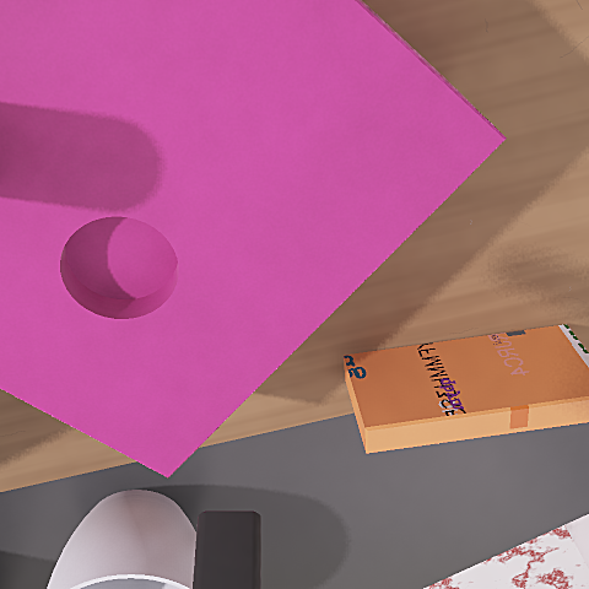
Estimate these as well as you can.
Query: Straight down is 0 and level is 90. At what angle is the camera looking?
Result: approximately 32°
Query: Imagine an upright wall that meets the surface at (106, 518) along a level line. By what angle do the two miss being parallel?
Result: approximately 16°
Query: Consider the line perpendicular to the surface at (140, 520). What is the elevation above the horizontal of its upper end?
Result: approximately 13°
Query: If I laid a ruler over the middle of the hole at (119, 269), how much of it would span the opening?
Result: approximately 2.8 cm
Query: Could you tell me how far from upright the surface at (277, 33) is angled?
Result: approximately 90°
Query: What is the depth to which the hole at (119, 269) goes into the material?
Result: approximately 0.9 cm
